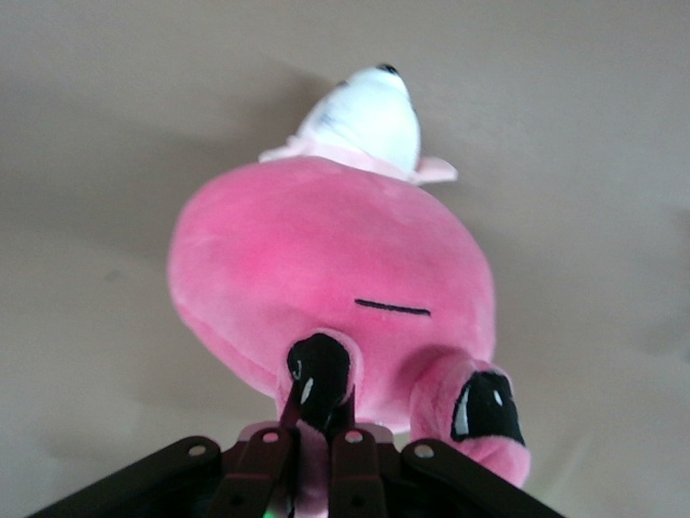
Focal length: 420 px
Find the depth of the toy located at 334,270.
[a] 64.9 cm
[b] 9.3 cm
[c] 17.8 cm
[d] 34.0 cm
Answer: c
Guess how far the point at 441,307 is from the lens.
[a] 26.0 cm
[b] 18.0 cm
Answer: b
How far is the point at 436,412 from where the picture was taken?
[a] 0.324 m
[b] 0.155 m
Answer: b
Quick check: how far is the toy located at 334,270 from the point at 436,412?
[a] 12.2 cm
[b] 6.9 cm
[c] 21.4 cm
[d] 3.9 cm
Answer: b
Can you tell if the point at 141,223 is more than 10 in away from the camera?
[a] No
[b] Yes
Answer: b
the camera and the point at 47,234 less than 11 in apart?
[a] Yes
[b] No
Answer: b
